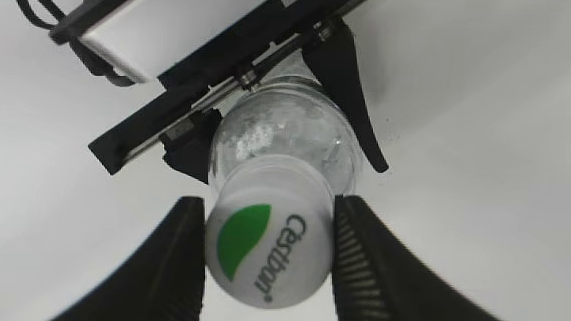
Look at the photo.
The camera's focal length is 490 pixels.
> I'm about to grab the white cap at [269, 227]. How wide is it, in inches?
roughly 1.1 in
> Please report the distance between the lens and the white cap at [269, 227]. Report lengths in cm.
roughly 10.3 cm
